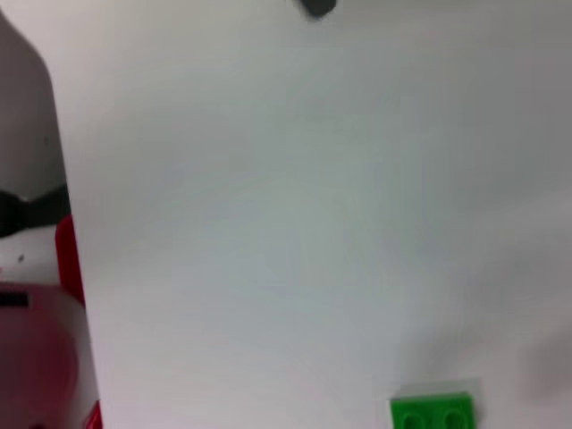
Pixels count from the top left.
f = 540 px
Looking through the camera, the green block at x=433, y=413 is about 222 mm away.
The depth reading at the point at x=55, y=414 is 662 mm.
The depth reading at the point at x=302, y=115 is 252 mm.
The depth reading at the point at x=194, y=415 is 239 mm.
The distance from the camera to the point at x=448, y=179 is 237 mm.
